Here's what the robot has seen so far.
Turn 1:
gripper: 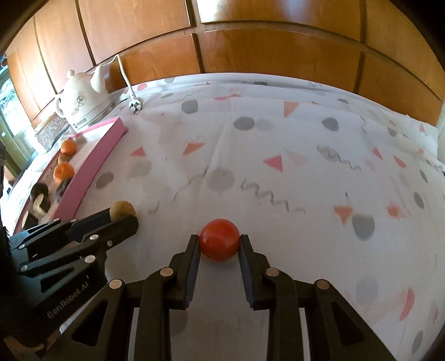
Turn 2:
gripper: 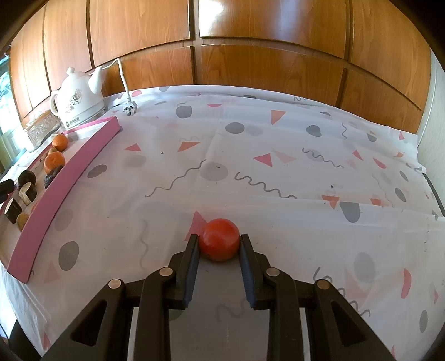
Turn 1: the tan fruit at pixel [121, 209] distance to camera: 0.134 meters.
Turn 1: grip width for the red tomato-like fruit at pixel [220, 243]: 0.027 meters.
